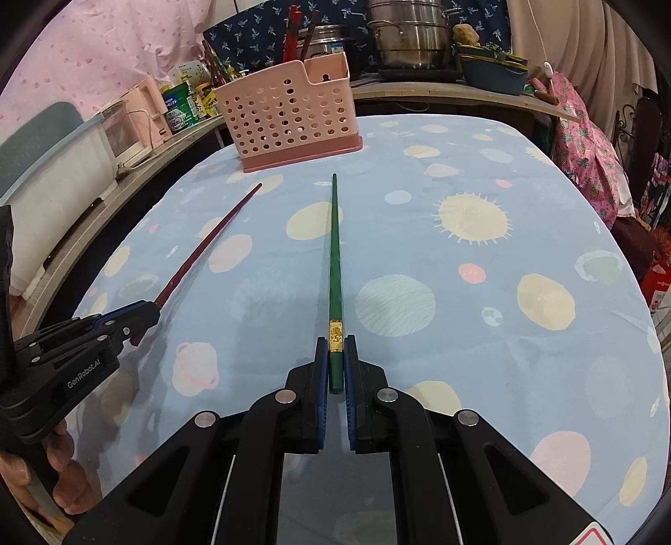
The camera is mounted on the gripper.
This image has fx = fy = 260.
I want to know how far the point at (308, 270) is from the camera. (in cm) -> Roughly 19.2 centimetres
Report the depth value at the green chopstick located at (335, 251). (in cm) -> Roughly 18.1 centimetres
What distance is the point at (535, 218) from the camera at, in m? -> Roughly 0.179 metres
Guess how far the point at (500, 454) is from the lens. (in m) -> Roughly 0.046 metres
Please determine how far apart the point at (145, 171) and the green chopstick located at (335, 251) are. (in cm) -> Roughly 47.6 centimetres
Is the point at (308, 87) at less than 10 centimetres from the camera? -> No
